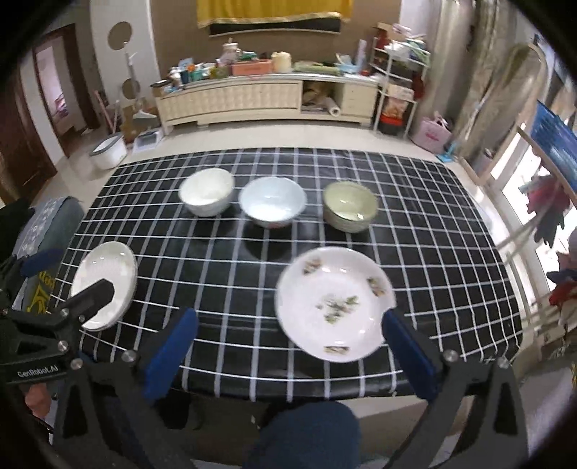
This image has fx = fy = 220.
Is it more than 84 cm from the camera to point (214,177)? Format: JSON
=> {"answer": false}
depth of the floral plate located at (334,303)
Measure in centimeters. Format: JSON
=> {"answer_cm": 32.5}
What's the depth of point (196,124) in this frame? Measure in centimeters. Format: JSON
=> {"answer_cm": 157.5}
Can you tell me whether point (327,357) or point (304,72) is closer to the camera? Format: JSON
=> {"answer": "point (327,357)"}
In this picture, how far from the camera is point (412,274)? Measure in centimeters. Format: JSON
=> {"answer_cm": 36.0}
